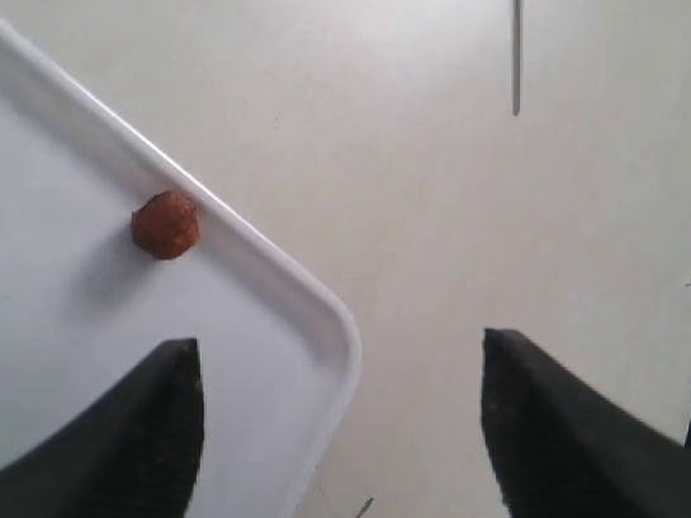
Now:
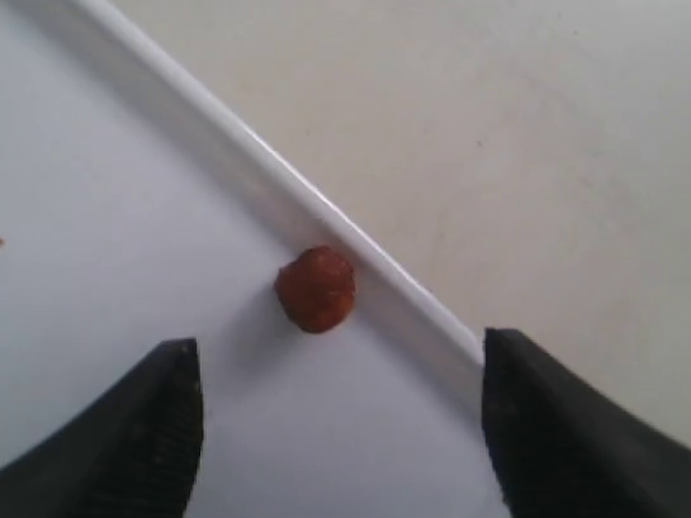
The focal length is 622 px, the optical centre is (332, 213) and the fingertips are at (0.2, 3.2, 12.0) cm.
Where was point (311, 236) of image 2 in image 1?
[156, 185]
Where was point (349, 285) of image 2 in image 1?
[195, 220]
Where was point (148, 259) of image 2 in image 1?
[5, 211]
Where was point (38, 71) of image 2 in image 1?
out of view
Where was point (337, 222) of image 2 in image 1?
[178, 175]
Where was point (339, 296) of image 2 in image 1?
[188, 228]
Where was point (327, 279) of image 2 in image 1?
[181, 210]
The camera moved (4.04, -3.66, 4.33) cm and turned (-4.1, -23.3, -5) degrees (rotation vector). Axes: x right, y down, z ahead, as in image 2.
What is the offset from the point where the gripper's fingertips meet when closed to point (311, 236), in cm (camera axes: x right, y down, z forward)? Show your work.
Same point in image 1: (156, 185)
Lens distortion: small
Without the rotation = (156, 185) rotated by (4.1, 23.3, 5) degrees = (418, 137)
Shift in x = 418 - 311 = 107 px
Pixels from centre = 418 - 332 = 86 px
Depth = (focal length * move right - pixels from centre * move ahead) / shift = (622 * 4.04 - 86 * 4.33) / 107 = (2512.88 - 372.38) / 107 = 2140.5 / 107 = 20.0 cm
Right of the camera = (x - centre x) * depth / focal length = (311 - 332) * 20.0 / 622 = -0.7 cm
Down from the camera = (y - centre y) * depth / focal length = (236 - 213) * 20.0 / 622 = 0.7 cm
Offset = (right, down, depth) - fingertips = (-0.7, 0.7, 20.0) - (0.2, 3.2, 12.0) = (-0.9, -2.5, 8.0) cm
Between the fingers? no
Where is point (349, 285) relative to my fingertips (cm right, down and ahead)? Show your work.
Same point in image 1: (195, 220)
Lens distortion: small
Without the rotation = (195, 220) rotated by (4.1, 23.3, 5) degrees = (453, 174)
Shift in y = 174 - 285 = -111 px
Pixels from centre = 174 - 213 = -39 px
Depth = (focal length * move down - pixels from centre * move ahead) / shift = (622 * (-3.66) - (-39) * 4.33) / (-111) = (-2276.52 - (-168.87)) / (-111) = -2107.65 / (-111) = 19.0 cm
Right of the camera = (x - centre x) * depth / focal length = (349 - 332) * 19.0 / 622 = 0.5 cm
Down from the camera = (y - centre y) * depth / focal length = (285 - 213) * 19.0 / 622 = 2.2 cm
Offset = (right, down, depth) - fingertips = (0.5, 2.2, 19.0) - (0.2, 3.2, 12.0) = (0.3, -1.0, 7.0) cm
Between the fingers? no
